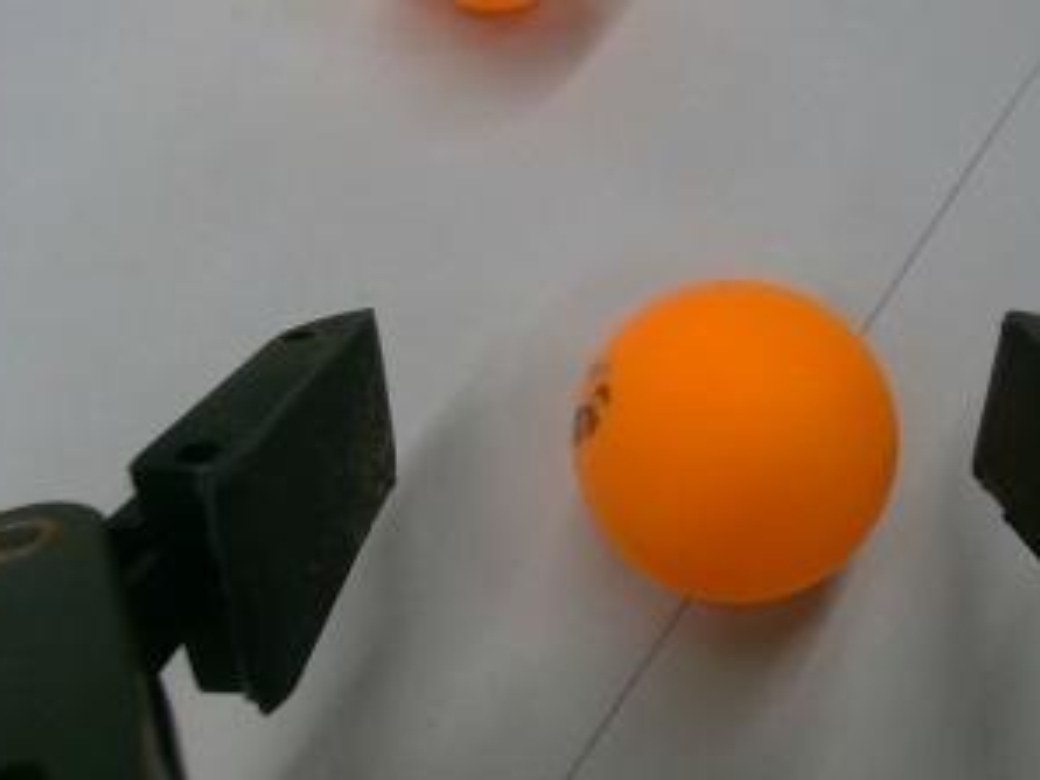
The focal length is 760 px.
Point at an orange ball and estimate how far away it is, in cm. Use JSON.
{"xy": [737, 431], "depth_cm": 7.8}
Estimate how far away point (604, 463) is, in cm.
8.3
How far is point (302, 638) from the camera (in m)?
0.07
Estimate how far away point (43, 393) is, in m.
0.11
